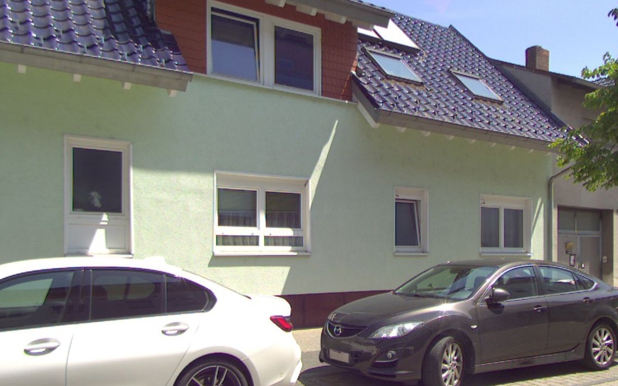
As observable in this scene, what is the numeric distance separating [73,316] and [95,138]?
17.6 feet

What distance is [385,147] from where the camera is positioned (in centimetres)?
1163

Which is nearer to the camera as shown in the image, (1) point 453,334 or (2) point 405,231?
(1) point 453,334

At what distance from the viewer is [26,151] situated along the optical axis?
7.93 meters

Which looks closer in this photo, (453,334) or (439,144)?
(453,334)

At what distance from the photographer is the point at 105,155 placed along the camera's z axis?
38.5 ft

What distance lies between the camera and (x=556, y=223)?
15.5m

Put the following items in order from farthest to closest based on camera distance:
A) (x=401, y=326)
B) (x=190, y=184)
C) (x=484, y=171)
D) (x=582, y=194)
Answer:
1. (x=582, y=194)
2. (x=484, y=171)
3. (x=190, y=184)
4. (x=401, y=326)

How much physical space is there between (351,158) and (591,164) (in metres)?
4.84

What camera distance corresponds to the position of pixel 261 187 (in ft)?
33.4

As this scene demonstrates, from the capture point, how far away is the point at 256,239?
32.7ft

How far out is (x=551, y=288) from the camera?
734 centimetres

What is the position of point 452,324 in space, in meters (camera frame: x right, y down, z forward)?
(1.64, 1.45, 5.99)

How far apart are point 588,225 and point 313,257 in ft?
33.9

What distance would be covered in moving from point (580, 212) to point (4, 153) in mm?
15177

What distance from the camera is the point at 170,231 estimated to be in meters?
8.98

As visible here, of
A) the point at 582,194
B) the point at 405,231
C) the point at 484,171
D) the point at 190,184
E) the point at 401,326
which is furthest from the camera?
the point at 582,194

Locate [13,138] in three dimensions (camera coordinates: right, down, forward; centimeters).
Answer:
(-432, -75, 788)

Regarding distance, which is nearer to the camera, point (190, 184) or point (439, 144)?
point (190, 184)

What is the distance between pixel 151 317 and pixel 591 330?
5.84m

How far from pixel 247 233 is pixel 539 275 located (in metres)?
5.07

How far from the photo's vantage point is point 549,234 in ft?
47.8

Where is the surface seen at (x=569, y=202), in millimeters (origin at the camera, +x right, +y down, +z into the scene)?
(7698, 298, 15848)
